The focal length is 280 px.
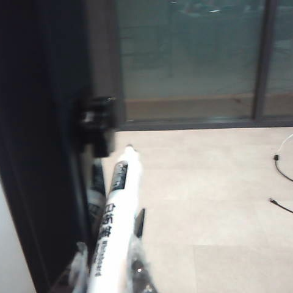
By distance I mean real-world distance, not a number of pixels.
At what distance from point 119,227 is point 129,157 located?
5.6 cm

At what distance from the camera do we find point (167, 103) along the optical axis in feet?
7.078

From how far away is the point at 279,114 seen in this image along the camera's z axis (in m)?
2.207

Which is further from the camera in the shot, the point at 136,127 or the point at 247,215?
the point at 136,127

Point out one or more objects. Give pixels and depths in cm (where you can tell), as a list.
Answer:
- pen [115, 220]: 11.5 cm
- glass partition [196, 55]
- black bracket [98, 125]: 9.5 cm

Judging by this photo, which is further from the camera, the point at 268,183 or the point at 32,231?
the point at 268,183

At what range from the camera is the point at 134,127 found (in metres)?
2.211

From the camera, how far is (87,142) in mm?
98

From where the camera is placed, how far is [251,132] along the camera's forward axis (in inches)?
85.50

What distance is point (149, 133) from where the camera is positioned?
2.224 meters

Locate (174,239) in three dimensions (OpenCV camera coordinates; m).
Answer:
(0.122, 0.410, 1.235)

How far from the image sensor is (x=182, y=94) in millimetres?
2127

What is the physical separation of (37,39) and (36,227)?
68 mm

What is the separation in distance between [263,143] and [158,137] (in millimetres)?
748

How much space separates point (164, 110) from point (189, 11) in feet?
2.308

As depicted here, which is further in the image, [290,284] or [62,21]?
[290,284]

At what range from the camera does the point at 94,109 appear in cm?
9.7

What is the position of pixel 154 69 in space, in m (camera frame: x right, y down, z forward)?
(0.060, -0.561, 2.037)
